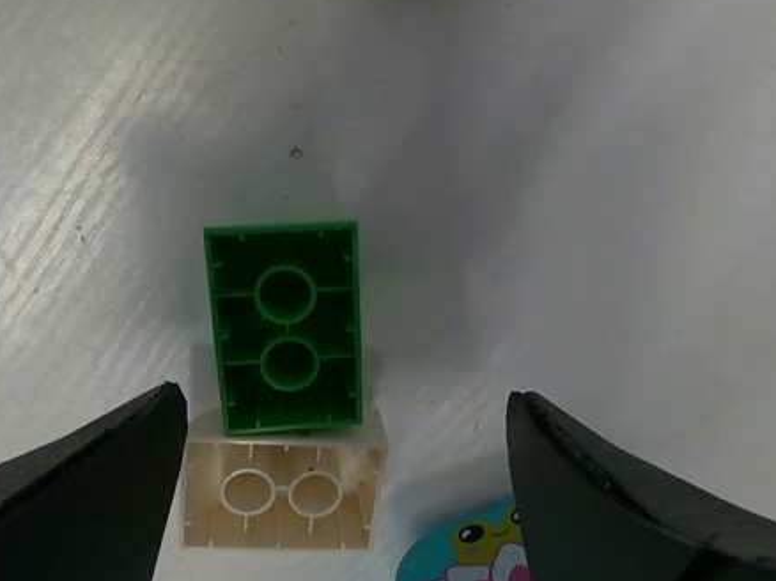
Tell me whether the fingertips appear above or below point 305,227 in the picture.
In the picture, the fingertips are below point 305,227.

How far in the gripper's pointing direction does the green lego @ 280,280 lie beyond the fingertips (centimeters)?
About 2.1cm.

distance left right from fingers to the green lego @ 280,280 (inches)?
About 0.5in left, I think.

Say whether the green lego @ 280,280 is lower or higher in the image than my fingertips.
In the image, the green lego @ 280,280 appears higher than the fingertips.

